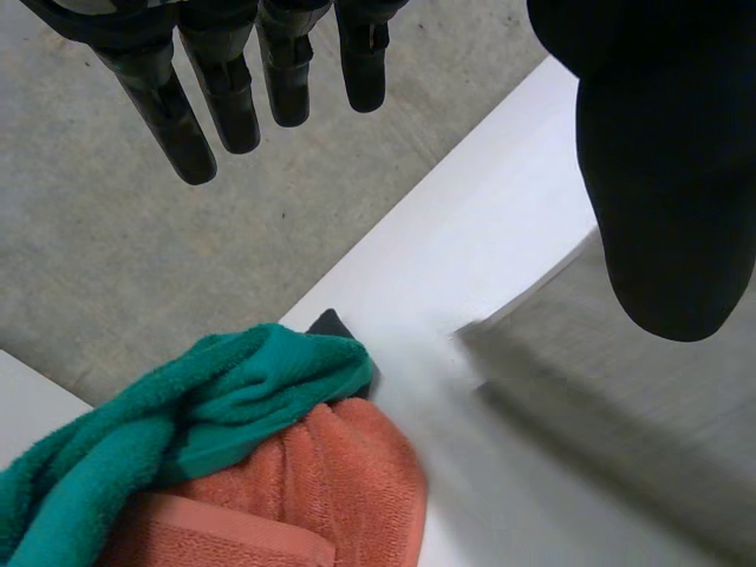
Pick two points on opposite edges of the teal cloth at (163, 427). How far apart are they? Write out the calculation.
True size ~ 6.7 cm
Edge pixels: (135, 383), (195, 476)
Size in the image = sqrt((195 - 135)**2 + (476 - 383)**2) = 111 px
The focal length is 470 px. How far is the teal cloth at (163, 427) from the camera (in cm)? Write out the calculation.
Depth = focal length * true size / size in the image = 470 * 6.7 / 111 = 28.4 cm
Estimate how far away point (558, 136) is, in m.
0.453
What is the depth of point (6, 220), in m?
0.536
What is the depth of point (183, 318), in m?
0.624
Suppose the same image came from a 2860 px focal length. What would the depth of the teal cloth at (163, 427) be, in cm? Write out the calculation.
Depth = focal length * true size / size in the image = 2860 * 6.7 / 111 = 172.6 cm
